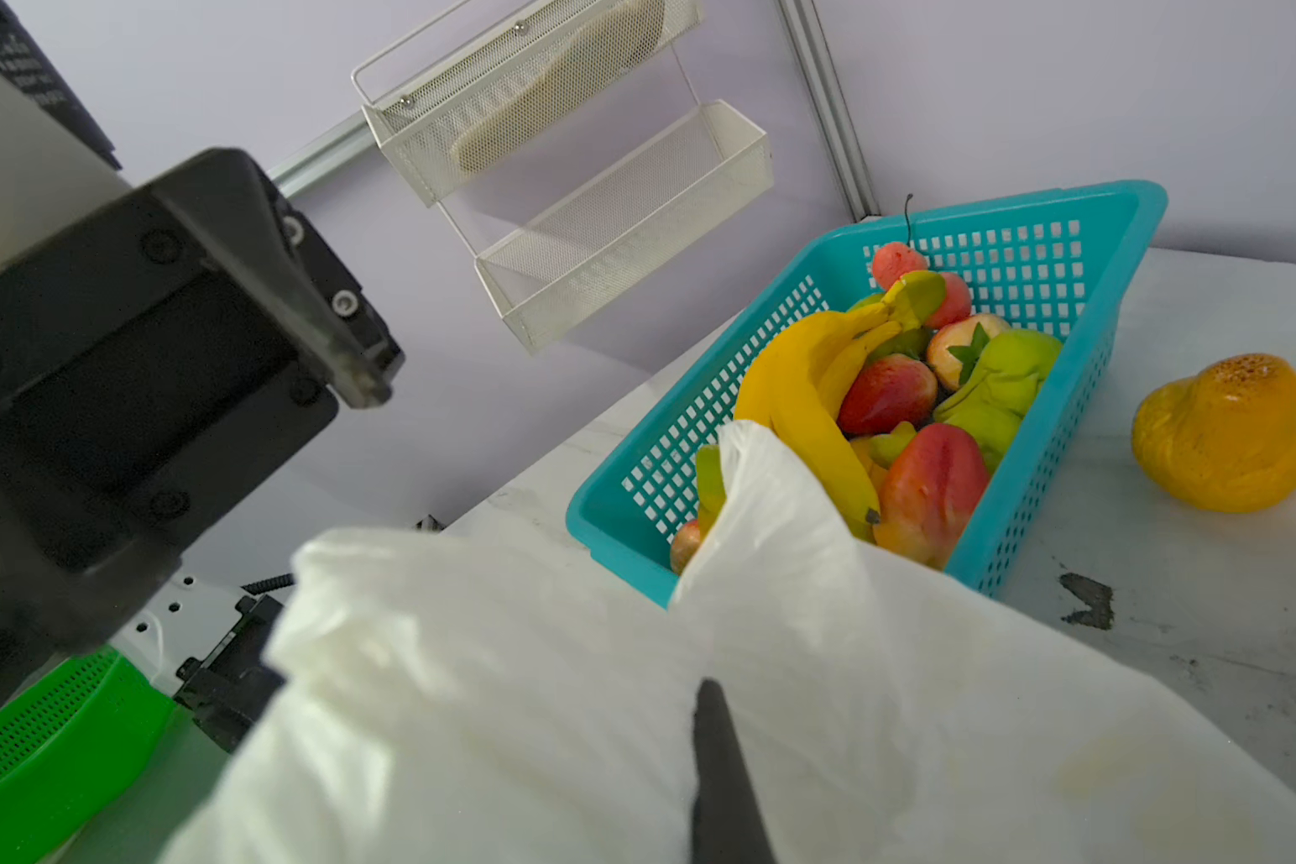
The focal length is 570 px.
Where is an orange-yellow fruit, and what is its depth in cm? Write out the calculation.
Pixel: (1225, 432)
Edges: (1208, 366), (1234, 513)
Size in the image = sqrt((1234 - 1208)^2 + (513 - 366)^2) = 149 px
Physical size ≈ 7.0 cm
Depth = focal length * physical size / size in the image = 570 * 7.0 / 149 = 26.8 cm
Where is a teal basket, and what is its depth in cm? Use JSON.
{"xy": [990, 214], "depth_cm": 40.9}
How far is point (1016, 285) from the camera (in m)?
0.418
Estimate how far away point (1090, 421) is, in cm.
36.0
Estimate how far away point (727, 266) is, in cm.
77.5
